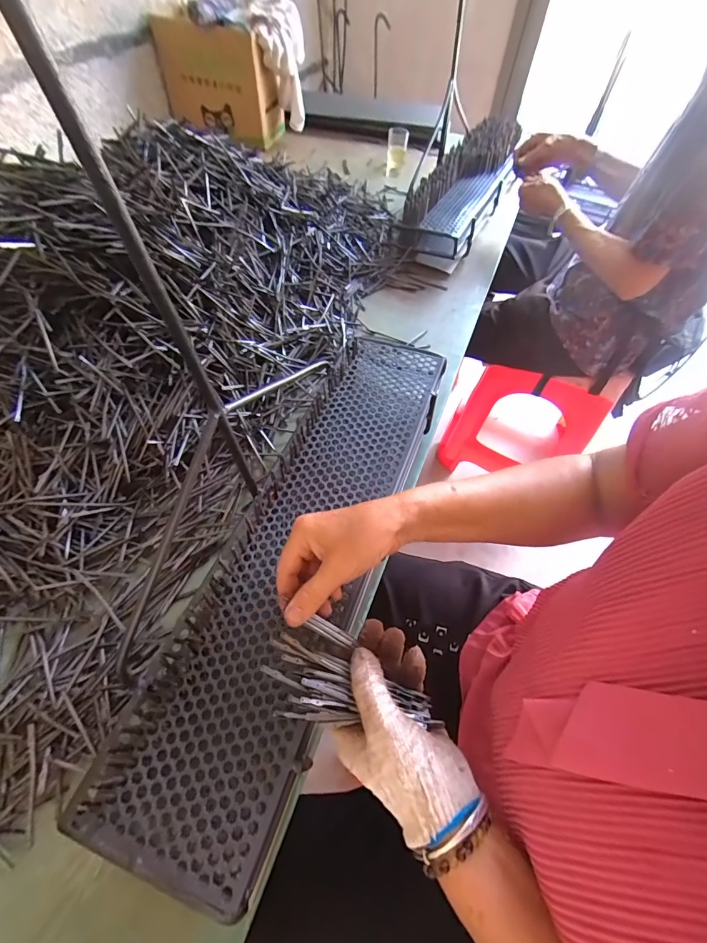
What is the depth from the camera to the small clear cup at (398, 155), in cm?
111.1
